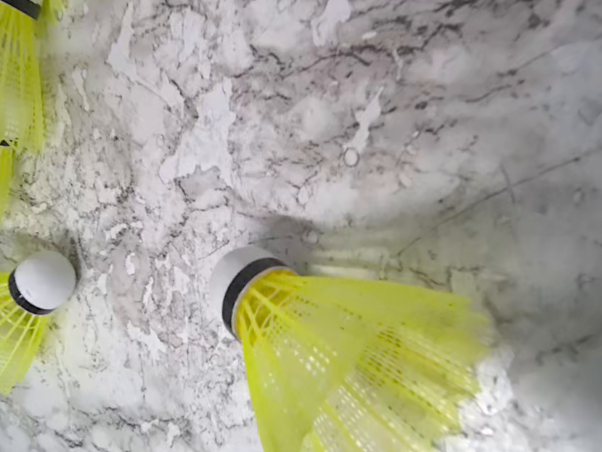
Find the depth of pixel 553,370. Maybe 12.0 cm.
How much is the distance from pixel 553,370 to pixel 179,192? That's roughly 13.8 cm.
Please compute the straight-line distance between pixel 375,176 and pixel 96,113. roughly 14.0 cm
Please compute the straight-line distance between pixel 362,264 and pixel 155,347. Approximately 11.0 cm.
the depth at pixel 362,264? Close to 14.7 cm.
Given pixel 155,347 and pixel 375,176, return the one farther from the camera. Looks like pixel 155,347.
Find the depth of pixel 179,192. The depth is 19.1 cm.
